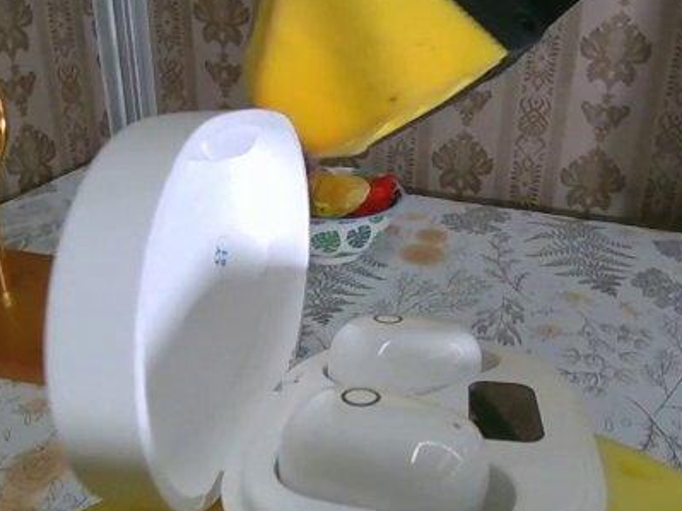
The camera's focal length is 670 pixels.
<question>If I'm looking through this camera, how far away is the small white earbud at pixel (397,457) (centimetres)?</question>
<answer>6.1cm.</answer>
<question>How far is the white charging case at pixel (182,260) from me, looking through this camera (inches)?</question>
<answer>2.8in.</answer>
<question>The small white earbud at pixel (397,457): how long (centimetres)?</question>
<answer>2.0cm.</answer>
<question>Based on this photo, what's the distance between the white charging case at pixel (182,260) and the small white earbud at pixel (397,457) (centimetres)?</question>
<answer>3.1cm.</answer>
